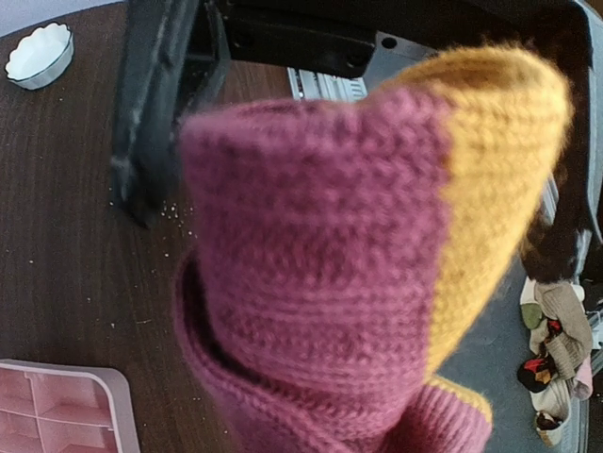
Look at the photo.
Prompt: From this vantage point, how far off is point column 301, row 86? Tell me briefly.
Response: I'd say 474 mm.

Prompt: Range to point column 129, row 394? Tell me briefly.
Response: Roughly 320 mm from the viewpoint.

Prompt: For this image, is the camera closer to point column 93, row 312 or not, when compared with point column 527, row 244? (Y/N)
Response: N

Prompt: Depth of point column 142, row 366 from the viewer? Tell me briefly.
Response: Somewhere near 338 mm.

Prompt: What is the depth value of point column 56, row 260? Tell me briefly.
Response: I'd estimate 336 mm.

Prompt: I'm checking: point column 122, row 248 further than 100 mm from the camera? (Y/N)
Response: Y

